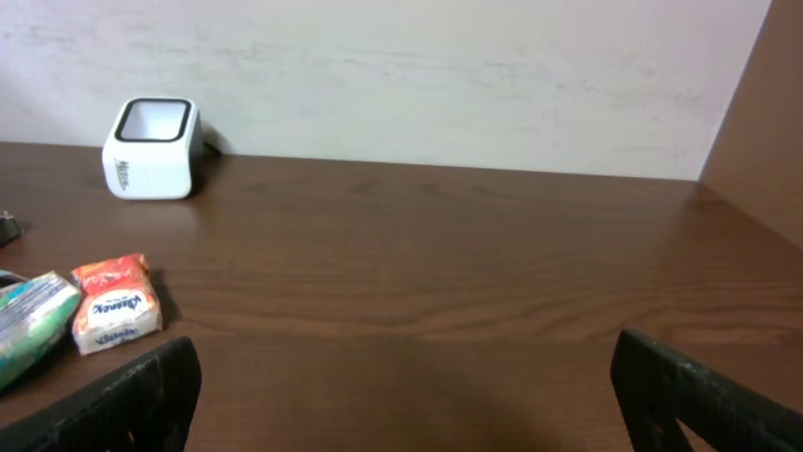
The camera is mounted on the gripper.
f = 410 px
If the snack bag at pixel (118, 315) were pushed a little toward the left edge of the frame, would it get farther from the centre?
yes

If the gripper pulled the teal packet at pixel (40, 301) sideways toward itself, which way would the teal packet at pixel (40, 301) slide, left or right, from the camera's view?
right

